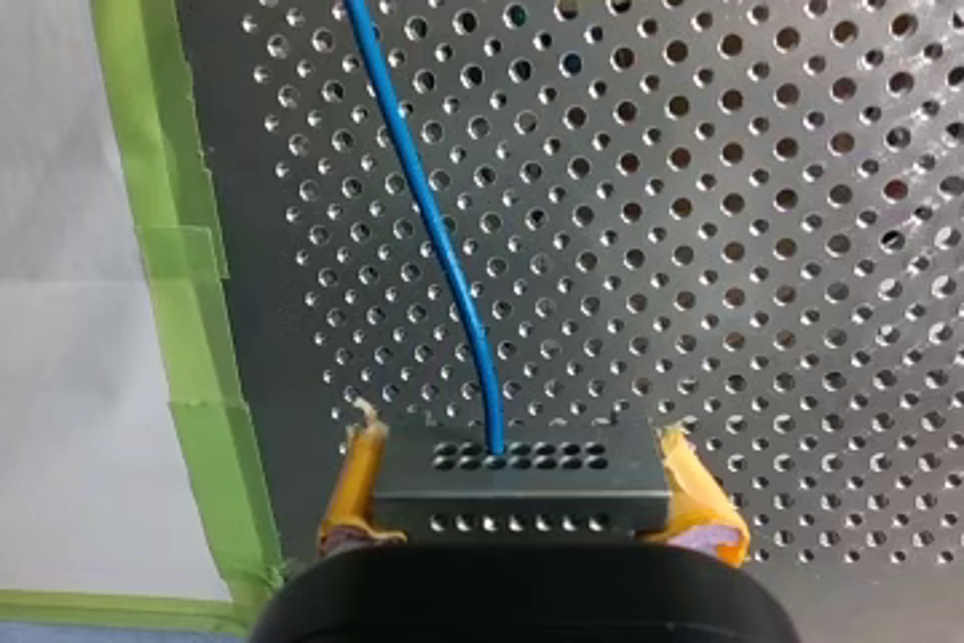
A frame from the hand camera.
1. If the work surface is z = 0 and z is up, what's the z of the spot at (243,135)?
0.0cm
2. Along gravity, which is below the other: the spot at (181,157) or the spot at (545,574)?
the spot at (181,157)
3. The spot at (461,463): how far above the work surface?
23.5cm
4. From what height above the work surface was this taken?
33.3cm
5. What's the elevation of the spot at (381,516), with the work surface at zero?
24.5cm
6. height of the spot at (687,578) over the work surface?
26.6cm
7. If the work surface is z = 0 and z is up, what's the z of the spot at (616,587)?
26.9cm
